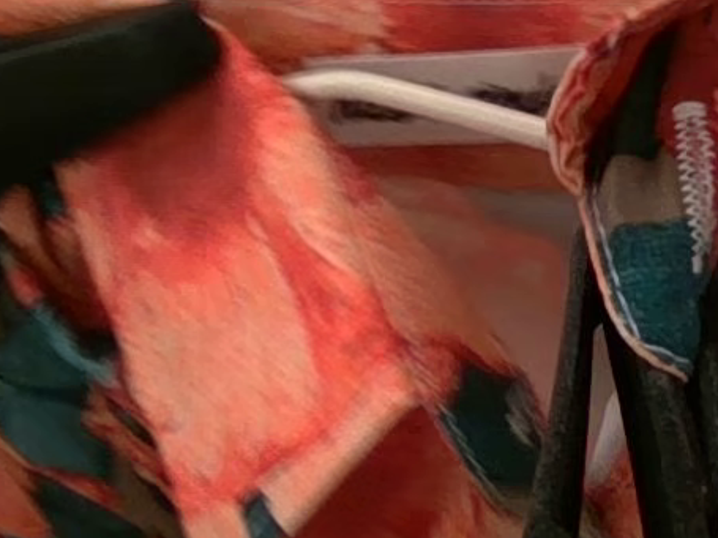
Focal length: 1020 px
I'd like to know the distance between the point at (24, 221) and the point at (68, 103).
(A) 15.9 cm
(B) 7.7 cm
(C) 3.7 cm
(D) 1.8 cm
(C)
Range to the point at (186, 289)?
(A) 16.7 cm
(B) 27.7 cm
(A)
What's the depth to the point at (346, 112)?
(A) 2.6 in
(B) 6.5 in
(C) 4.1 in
(B)
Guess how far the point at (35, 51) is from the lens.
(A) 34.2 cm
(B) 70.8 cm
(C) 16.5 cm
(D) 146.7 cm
(C)
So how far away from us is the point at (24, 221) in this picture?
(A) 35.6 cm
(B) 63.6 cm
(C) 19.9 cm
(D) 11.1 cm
(C)
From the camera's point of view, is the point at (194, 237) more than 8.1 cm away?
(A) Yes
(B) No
(A)
